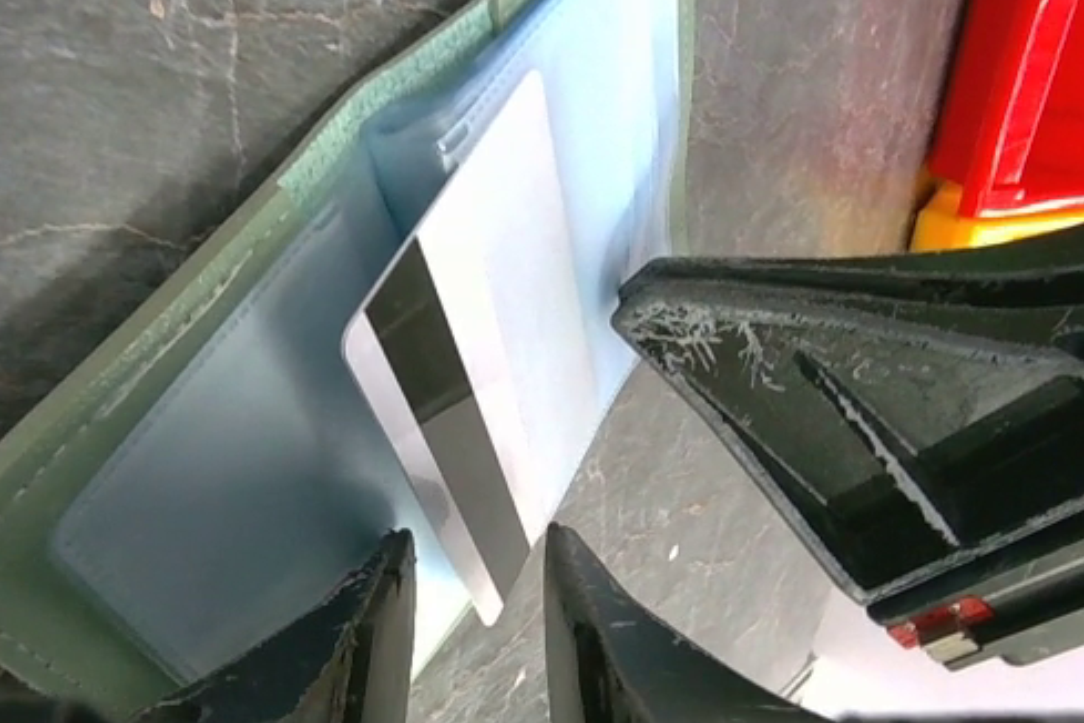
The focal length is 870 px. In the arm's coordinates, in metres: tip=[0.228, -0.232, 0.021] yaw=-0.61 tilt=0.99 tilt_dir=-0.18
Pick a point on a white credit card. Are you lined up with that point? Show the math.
White credit card: pixel (468, 360)
Where the gripper would land, going straight down: (470, 555)
Gap right in the picture ≈ -0.001 m
Gap up in the picture ≈ 0.037 m
Picture right, in the arm's axes = (cos(yaw), sin(yaw)) = (cos(-0.61), sin(-0.61)) = (0.820, -0.573)
Picture up, in the arm's axes = (-sin(yaw), cos(yaw)) = (0.573, 0.820)
Move = gap right × picture right + gap up × picture up = -0.001 × (0.820, -0.573) + 0.037 × (0.573, 0.820) = (0.020, 0.031) m
Goal = tip + move = (0.228, -0.232) + (0.020, 0.031) = (0.248, -0.201) m
Length of the move = √(0.020² + 0.031²) = 0.037 m
Lined up (within 0.02 m)? 0.037 ≥ 0.02, so no
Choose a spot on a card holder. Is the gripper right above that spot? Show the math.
Card holder: pixel (258, 482)
Where the gripper would land, going straight down: (470, 555)
Gap right in the picture ≈ -0.035 m
Gap up in the picture ≈ 0.029 m
Picture right, in the arm's axes = (cos(yaw), sin(yaw)) = (cos(-0.61), sin(-0.61)) = (0.820, -0.573)
Picture up, in the arm's axes = (-sin(yaw), cos(yaw)) = (0.573, 0.820)
Move = gap right × picture right + gap up × picture up = -0.035 × (0.820, -0.573) + 0.029 × (0.573, 0.820) = (-0.012, 0.044) m
Goal = tip + move = (0.228, -0.232) + (-0.012, 0.044) = (0.216, -0.188) m
Length of the move = √((-0.012)² + 0.044²) = 0.046 m
Lined up (within 0.02 m)? 0.046 ≥ 0.02, so no
